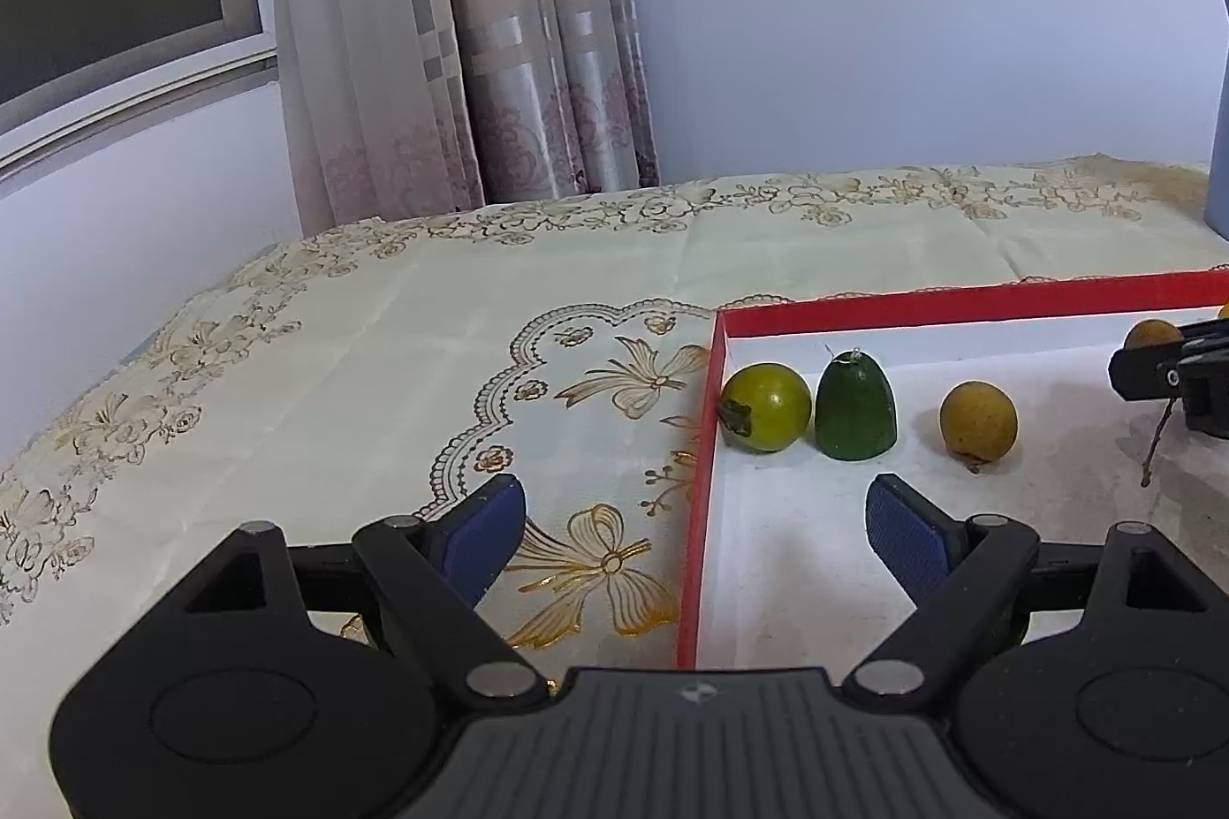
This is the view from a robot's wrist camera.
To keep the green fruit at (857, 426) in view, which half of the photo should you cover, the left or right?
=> Left.
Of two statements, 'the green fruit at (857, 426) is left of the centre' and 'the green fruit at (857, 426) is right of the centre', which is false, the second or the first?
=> The first.
